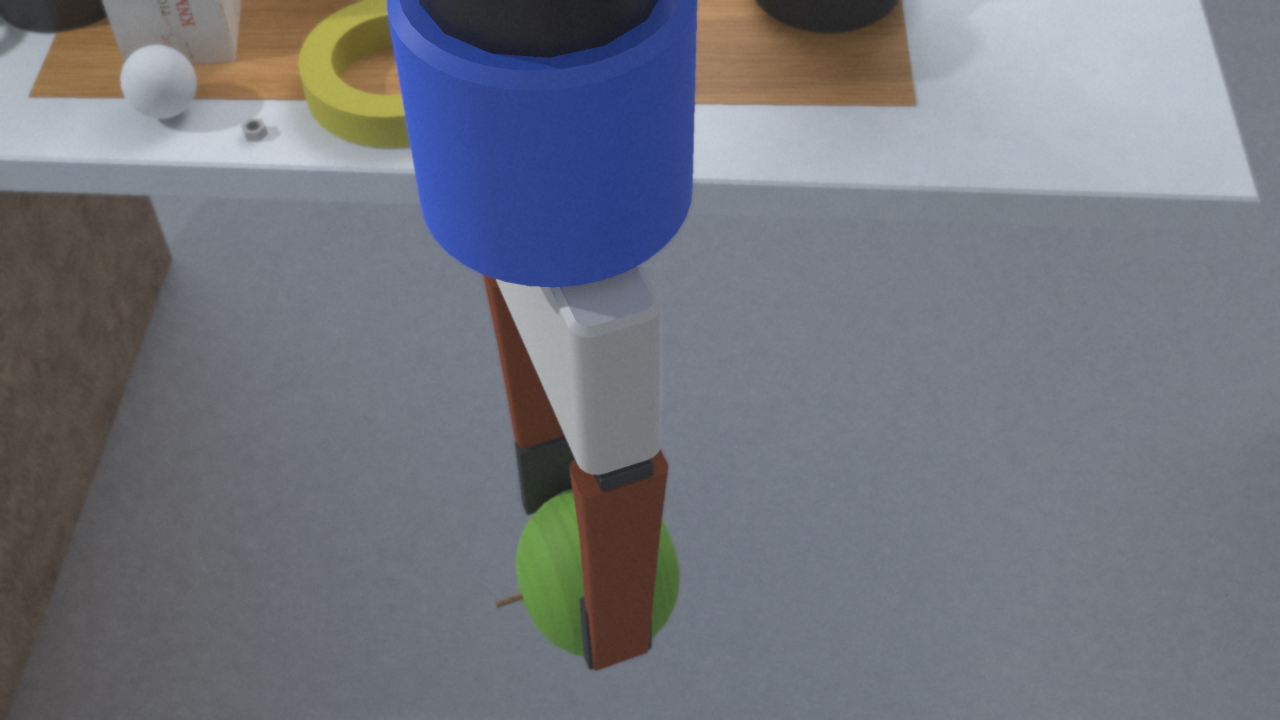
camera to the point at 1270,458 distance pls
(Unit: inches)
around 73.6 inches
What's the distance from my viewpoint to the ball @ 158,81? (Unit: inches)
around 33.7 inches
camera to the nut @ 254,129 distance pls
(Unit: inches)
around 34.7 inches
